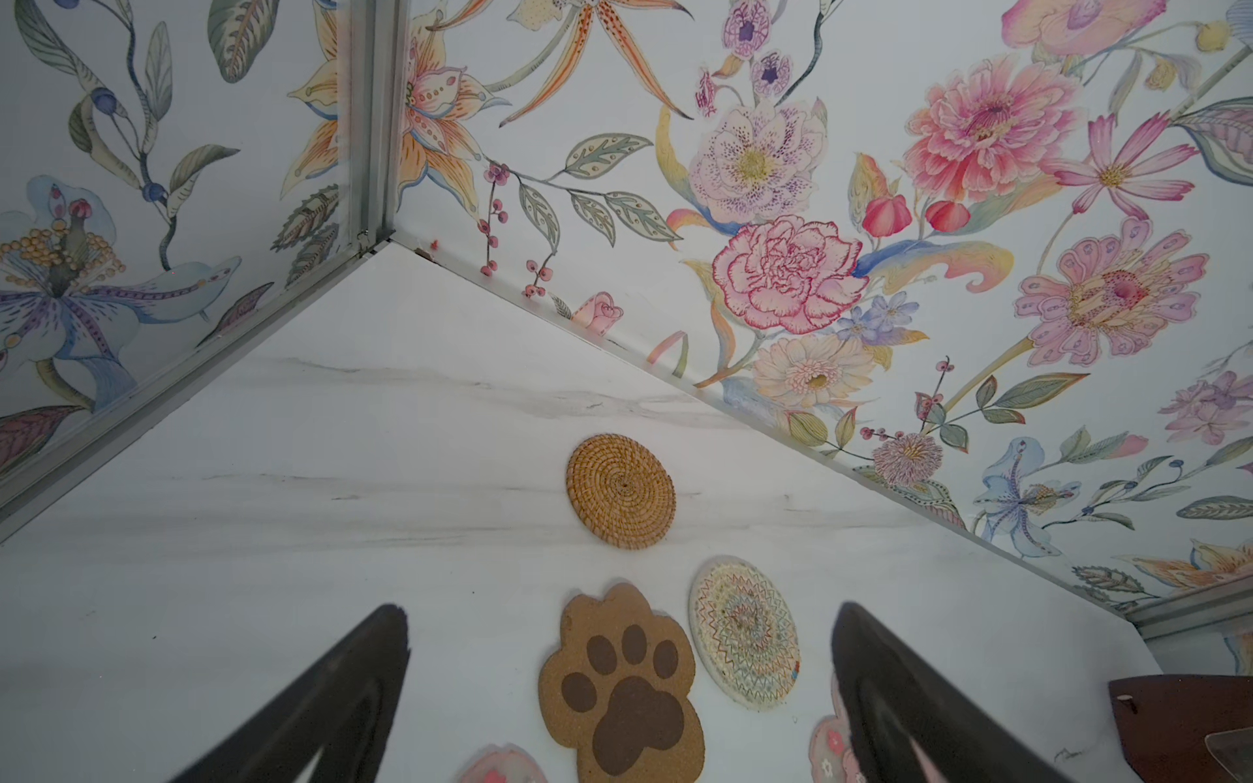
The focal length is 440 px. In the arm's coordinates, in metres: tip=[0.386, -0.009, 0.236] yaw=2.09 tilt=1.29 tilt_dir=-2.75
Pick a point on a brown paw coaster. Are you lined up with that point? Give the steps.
Brown paw coaster: at (615, 678)
Going straight down, the gripper lands at: (450, 774)
Error right in the image ≈ 0.095 m
Error up in the image ≈ 0.049 m
Image right, in the arm's axes = (cos(yaw), sin(yaw)) = (cos(2.09), sin(2.09)) = (-0.496, 0.868)
Image up, in the arm's axes = (-sin(yaw), cos(yaw)) = (-0.868, -0.496)
Move = error right * image right + error up * image up = 0.095 * (-0.496, 0.868) + 0.049 * (-0.868, -0.496) = (-0.090, 0.058) m
Target = tip + move = (0.386, -0.009) + (-0.090, 0.058) = (0.296, 0.049) m
Distance to move = sqrt((-0.090)^2 + 0.058^2) = 0.107 m
Lined up (within 0.02 m)? 0.107 >= 0.02, so no
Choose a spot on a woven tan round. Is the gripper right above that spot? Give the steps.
Woven tan round: at (620, 485)
Going straight down, the gripper lands at: (450, 774)
Error right in the image ≈ 0.101 m
Error up in the image ≈ 0.193 m
Image right, in the arm's axes = (cos(yaw), sin(yaw)) = (cos(2.09), sin(2.09)) = (-0.496, 0.868)
Image up, in the arm's axes = (-sin(yaw), cos(yaw)) = (-0.868, -0.496)
Move = error right * image right + error up * image up = 0.101 * (-0.496, 0.868) + 0.193 * (-0.868, -0.496) = (-0.218, -0.008) m
Target = tip + move = (0.386, -0.009) + (-0.218, -0.008) = (0.168, -0.017) m
Distance to move = sqrt((-0.218)^2 + (-0.008)^2) = 0.218 m
Lined up (within 0.02 m)? 0.218 >= 0.02, so no
